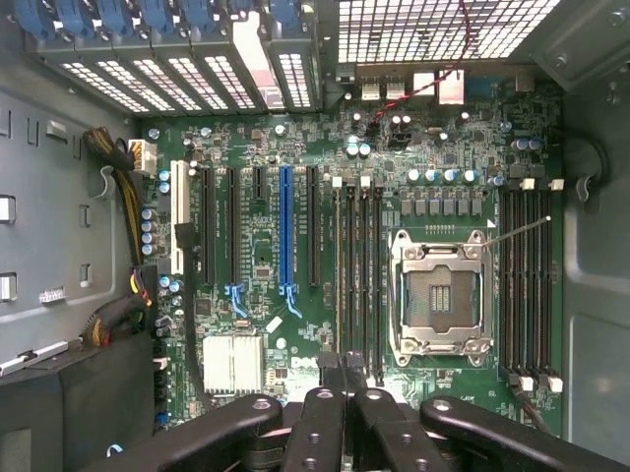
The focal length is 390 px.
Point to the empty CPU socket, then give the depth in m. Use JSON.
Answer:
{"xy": [440, 295], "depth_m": 0.290}

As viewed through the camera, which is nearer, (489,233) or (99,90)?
(99,90)

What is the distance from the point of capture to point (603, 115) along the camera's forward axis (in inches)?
9.66

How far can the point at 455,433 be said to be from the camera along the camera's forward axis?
9.2cm

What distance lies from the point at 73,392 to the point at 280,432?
15.8cm

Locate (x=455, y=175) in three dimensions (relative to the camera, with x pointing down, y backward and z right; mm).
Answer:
(-49, -291, 107)

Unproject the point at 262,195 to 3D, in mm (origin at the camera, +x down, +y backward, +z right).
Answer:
(-34, -292, -39)

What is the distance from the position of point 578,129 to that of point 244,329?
285 mm

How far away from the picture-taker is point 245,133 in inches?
11.83

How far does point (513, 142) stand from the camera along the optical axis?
28.9 cm

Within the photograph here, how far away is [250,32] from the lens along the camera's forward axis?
19.3 centimetres

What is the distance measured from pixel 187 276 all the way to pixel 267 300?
2.47 inches

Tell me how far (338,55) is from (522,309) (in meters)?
0.225

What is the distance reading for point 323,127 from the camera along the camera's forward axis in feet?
0.978

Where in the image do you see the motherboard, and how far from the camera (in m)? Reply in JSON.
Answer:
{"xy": [256, 256], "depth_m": 0.301}

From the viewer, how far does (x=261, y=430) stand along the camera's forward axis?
9.3 cm

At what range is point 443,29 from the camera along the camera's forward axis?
0.219 meters

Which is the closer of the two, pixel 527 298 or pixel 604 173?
pixel 604 173

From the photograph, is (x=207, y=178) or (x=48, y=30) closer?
(x=48, y=30)
